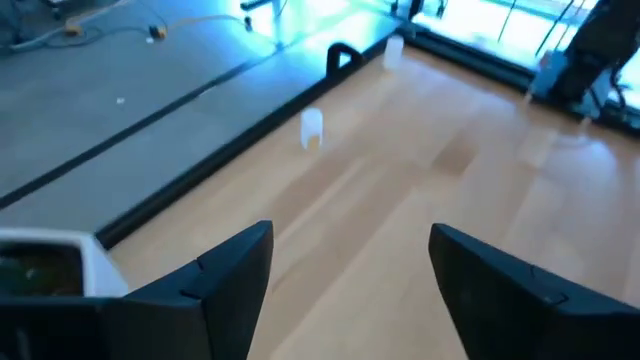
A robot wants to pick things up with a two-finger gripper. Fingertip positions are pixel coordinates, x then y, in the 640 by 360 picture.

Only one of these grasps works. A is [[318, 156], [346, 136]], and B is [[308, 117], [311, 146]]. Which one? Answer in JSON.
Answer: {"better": "B", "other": "misses"}

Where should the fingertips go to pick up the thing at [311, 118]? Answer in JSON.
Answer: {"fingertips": [[294, 130], [327, 131]]}

